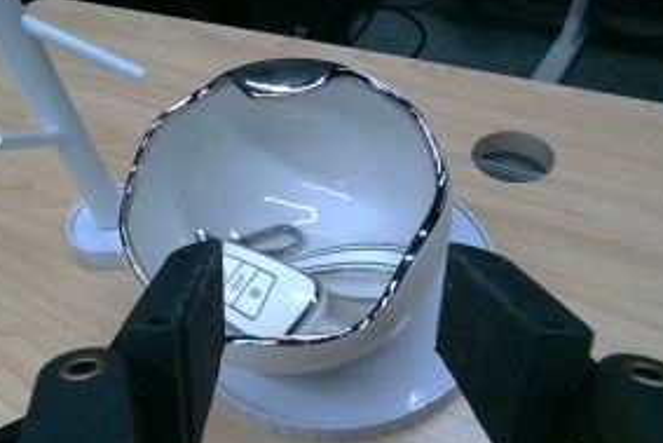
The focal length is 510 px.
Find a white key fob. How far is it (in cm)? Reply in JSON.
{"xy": [272, 296], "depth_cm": 21.6}
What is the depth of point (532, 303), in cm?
7.9
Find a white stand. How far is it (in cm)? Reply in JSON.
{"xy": [15, 31], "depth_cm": 21.9}
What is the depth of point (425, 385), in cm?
22.4
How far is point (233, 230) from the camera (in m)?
0.26
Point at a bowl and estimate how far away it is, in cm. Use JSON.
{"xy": [286, 165], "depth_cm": 25.9}
